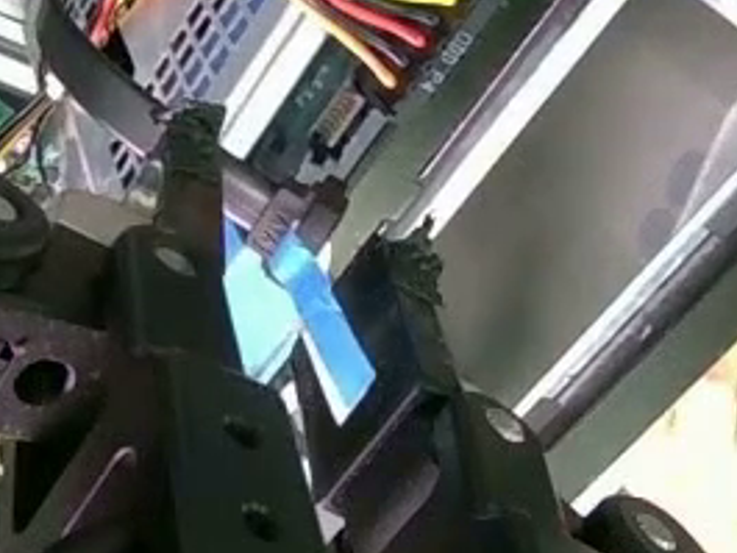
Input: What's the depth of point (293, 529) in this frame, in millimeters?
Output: 82
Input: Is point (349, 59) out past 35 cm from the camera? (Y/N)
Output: N
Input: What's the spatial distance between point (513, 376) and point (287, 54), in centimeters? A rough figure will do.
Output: 10
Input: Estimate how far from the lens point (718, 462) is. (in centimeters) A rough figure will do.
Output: 48
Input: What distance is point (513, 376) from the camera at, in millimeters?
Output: 245
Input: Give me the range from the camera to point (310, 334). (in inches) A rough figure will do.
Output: 6
